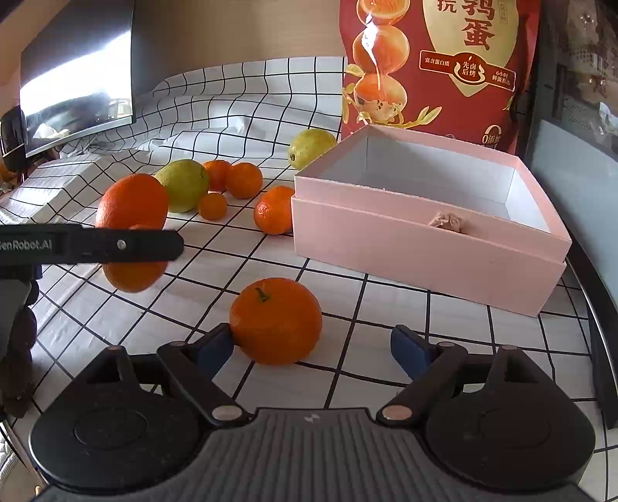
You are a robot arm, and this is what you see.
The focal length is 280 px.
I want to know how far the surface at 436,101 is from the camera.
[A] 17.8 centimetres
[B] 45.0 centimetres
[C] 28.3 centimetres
C
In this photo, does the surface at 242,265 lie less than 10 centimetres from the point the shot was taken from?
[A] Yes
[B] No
B
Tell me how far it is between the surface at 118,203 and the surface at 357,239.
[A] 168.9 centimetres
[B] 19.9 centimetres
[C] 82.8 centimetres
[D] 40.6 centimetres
B
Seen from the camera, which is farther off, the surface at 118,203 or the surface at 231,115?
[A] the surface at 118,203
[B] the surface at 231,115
B
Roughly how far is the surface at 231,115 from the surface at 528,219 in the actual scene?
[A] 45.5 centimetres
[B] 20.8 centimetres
A
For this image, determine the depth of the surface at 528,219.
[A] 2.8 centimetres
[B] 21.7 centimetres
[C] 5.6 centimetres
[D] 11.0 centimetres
B
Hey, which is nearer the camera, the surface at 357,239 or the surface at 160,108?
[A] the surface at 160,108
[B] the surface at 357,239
B
